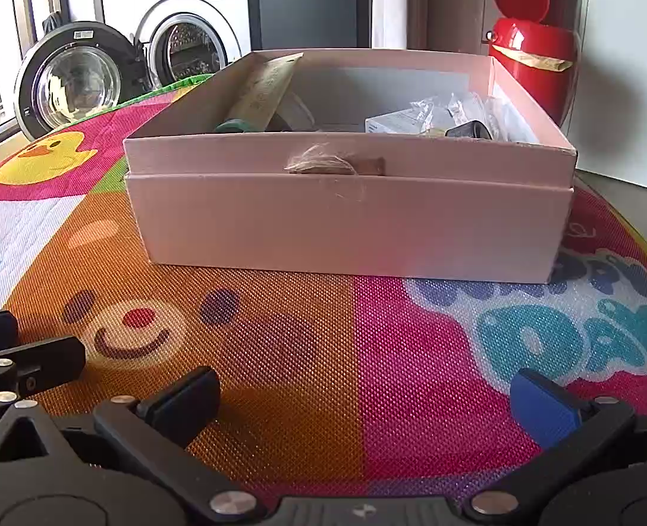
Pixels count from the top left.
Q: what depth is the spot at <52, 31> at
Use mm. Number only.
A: 1217
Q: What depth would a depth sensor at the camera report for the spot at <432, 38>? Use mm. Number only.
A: 1242
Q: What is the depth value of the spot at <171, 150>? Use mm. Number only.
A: 184
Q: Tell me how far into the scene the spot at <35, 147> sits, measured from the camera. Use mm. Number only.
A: 397
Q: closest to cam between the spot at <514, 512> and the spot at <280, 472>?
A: spot at <514, 512>
